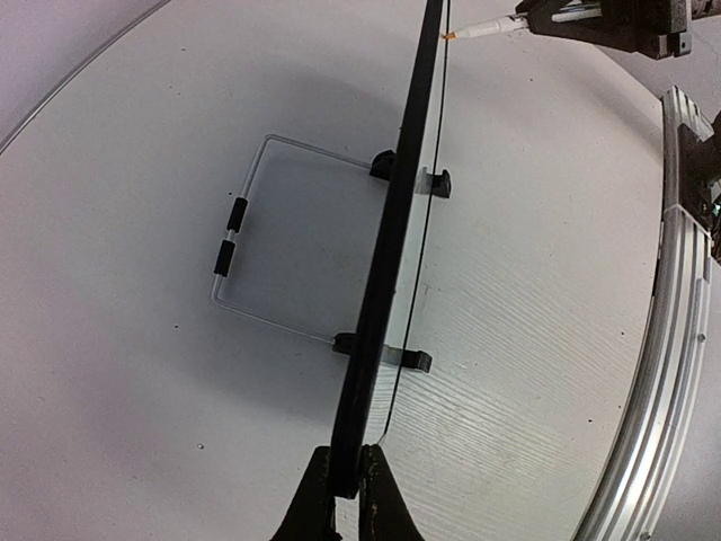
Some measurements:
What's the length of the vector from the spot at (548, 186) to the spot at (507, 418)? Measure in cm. ~24.1 cm
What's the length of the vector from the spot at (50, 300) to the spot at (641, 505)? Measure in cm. ~59.5 cm
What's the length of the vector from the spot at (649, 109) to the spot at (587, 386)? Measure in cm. ~49.6 cm
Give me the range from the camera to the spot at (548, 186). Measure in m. Roughly 0.368 m from the viewpoint.
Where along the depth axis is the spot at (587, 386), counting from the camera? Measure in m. It's roughly 0.302 m from the lens.
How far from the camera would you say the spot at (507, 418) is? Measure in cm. 28.3 cm, roughly.
